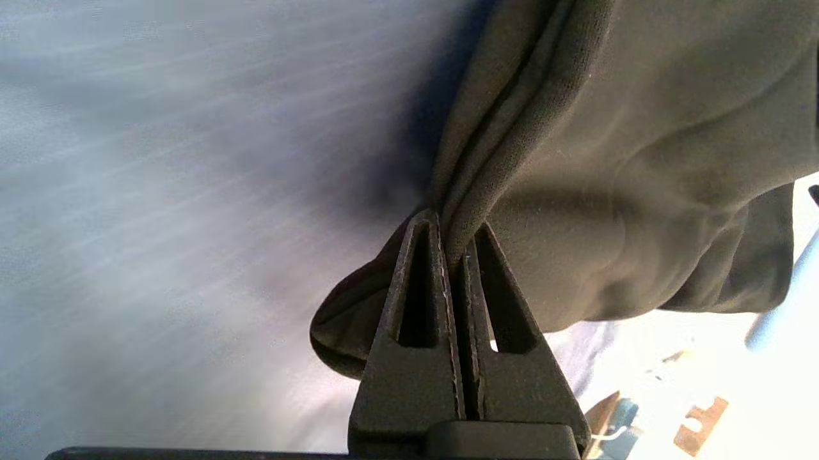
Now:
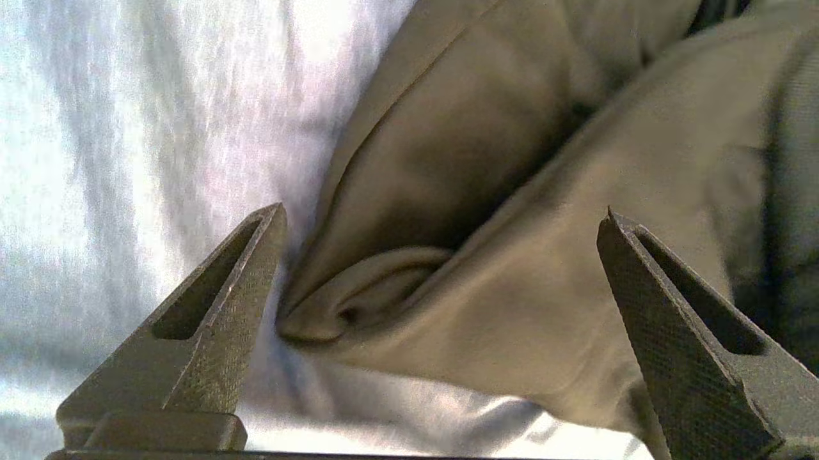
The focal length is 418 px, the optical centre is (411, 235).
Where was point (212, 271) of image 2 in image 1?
on the gripper
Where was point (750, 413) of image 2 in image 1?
on the gripper
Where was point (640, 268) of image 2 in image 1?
on the gripper
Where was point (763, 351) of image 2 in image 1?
on the gripper
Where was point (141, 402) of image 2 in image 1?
on the gripper
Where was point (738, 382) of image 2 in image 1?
on the gripper
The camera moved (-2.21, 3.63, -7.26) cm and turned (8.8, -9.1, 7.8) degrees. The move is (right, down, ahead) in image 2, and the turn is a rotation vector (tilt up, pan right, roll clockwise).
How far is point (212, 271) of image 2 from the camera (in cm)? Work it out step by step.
Same point in image 1: it moves with the camera, so can't triangulate
Estimated depth ~ 6.7 cm
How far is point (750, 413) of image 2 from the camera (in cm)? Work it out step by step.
Same point in image 1: it moves with the camera, so can't triangulate
Estimated depth ~ 4.8 cm
